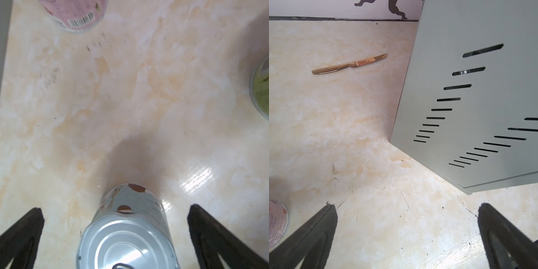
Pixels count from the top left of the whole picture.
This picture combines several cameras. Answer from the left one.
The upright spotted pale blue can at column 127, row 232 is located 3 centimetres from the end effector's fingertips.
